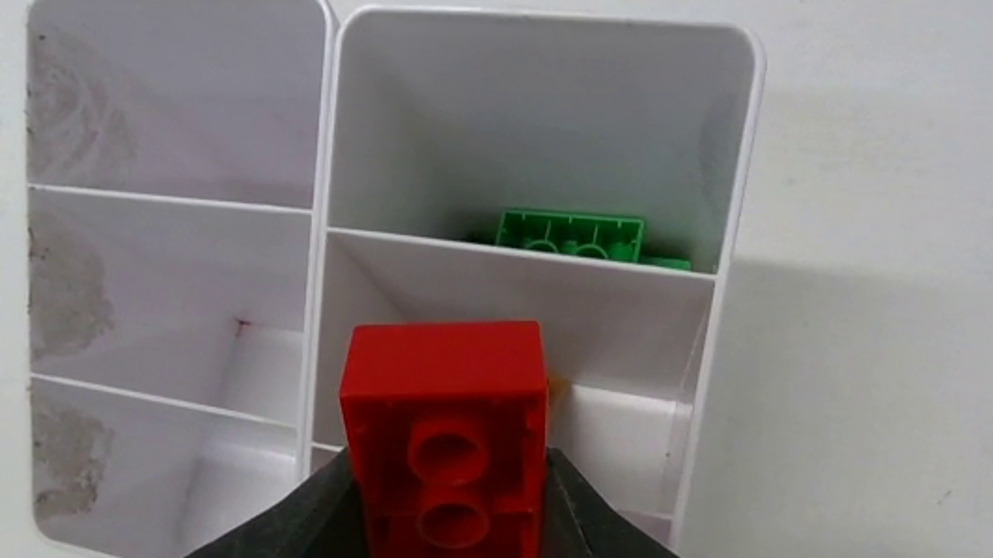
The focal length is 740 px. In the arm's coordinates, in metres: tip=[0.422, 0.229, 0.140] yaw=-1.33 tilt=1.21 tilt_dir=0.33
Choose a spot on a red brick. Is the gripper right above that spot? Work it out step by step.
Red brick: pixel (441, 396)
Where the gripper would land: (454, 465)
Gap right in the image ≈ 0.010 m
Gap up in the image ≈ 0.002 m
Image right, in the arm's axes = (cos(yaw), sin(yaw)) = (cos(-1.33), sin(-1.33)) = (0.238, -0.971)
Image up, in the arm's axes = (-sin(yaw), cos(yaw)) = (0.971, 0.238)
Move = gap right · image right + gap up · image up = 0.010 · (0.238, -0.971) + 0.002 · (0.971, 0.238) = (0.004, -0.009) m
Target = tip + move = (0.422, 0.229) + (0.004, -0.009) = (0.426, 0.220) m
Length of the move = √(0.004² + (-0.009)²) = 0.010 m
Lined up (within 0.02 m)? 0.010 < 0.02, so yes
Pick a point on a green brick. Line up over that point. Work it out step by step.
Green brick: pixel (570, 232)
Where the gripper would land: (454, 465)
Gap right in the image ≈ 0.018 m
Gap up in the image ≈ 0.090 m
Image right, in the arm's axes = (cos(yaw), sin(yaw)) = (cos(-1.33), sin(-1.33)) = (0.238, -0.971)
Image up, in the arm's axes = (-sin(yaw), cos(yaw)) = (0.971, 0.238)
Move = gap right · image right + gap up · image up = 0.018 · (0.238, -0.971) + 0.090 · (0.971, 0.238) = (0.092, 0.004) m
Target = tip + move = (0.422, 0.229) + (0.092, 0.004) = (0.514, 0.233) m
Length of the move = √(0.092² + 0.004²) = 0.092 m
Already lined up (within 0.02 m)? 0.092 ≥ 0.02, so no
